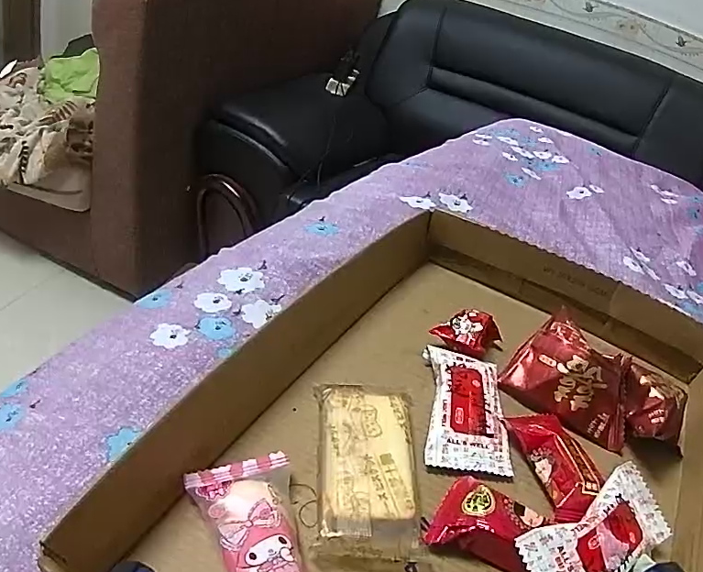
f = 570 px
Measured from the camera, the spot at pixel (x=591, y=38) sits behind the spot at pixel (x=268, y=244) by 115.9cm.
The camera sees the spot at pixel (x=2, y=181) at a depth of 143.0cm.
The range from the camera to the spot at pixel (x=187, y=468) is 20.0cm.
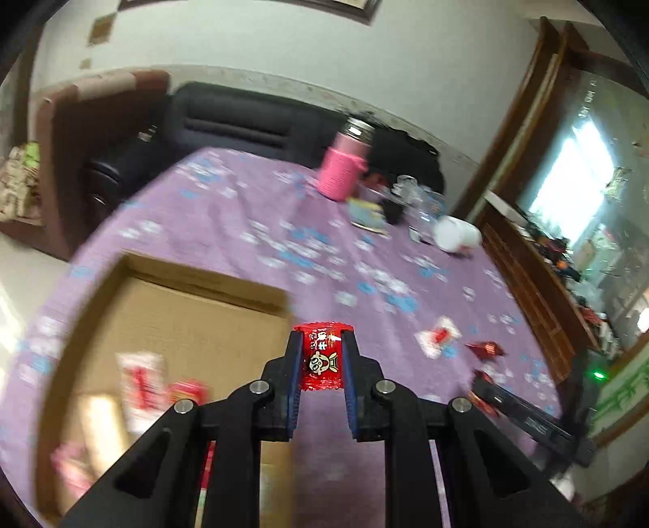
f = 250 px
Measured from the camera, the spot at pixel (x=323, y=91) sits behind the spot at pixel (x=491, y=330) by 85.7cm.
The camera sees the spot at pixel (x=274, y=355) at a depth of 23.8cm.
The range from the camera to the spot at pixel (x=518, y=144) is 103.4cm.
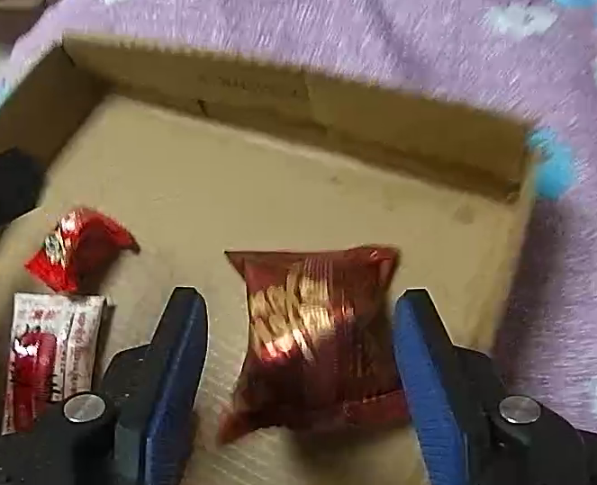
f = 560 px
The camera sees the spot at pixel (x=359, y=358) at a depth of 14.1cm.
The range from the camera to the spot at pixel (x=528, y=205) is 12.9cm.
